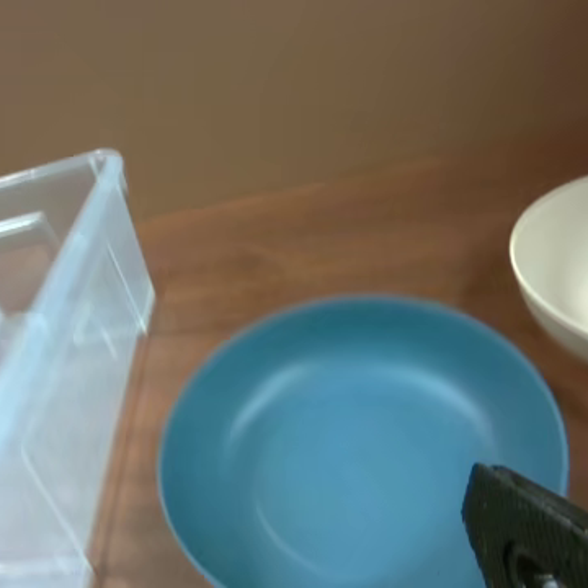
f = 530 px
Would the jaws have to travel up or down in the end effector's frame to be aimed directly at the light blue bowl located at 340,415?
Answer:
down
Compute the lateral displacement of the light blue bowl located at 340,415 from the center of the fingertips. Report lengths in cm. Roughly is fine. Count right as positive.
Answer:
7
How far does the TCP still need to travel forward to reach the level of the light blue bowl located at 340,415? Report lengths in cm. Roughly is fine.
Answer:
20
